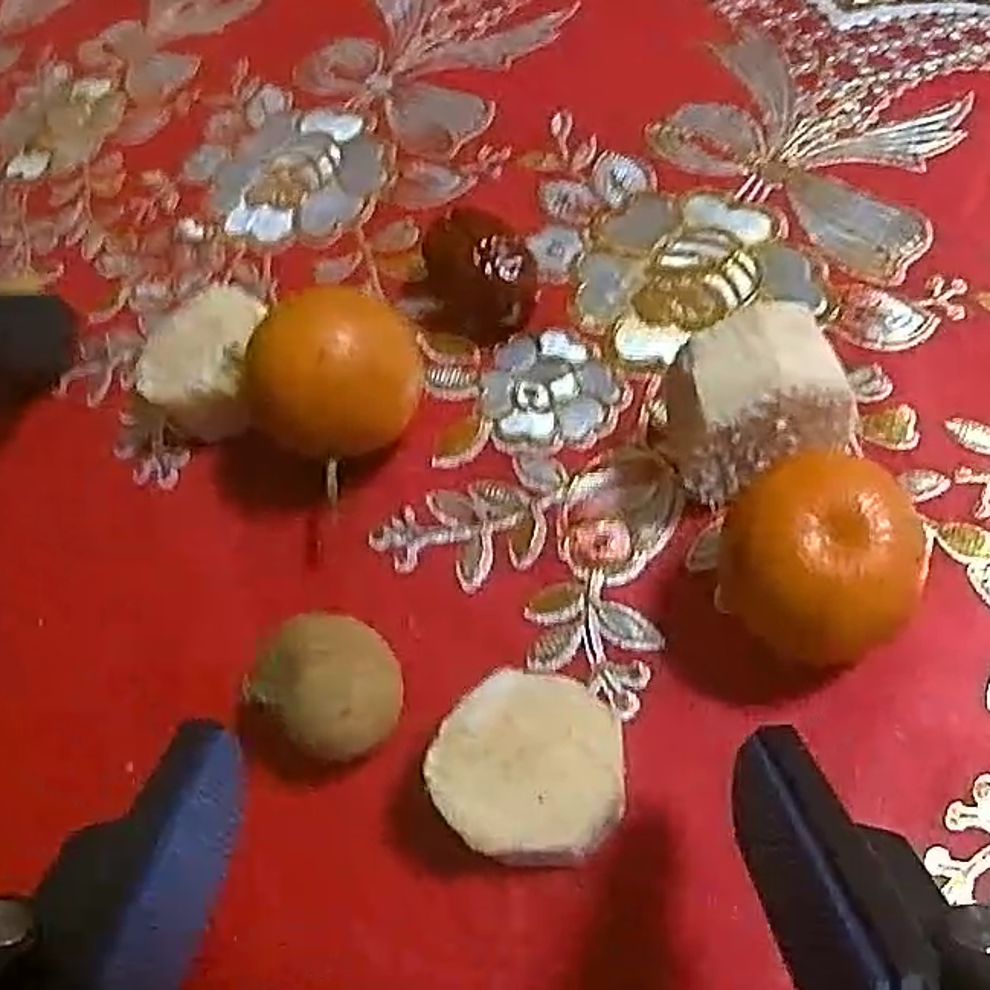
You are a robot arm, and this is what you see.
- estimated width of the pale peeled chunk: 0.031 meters.
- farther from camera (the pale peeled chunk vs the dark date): The dark date.
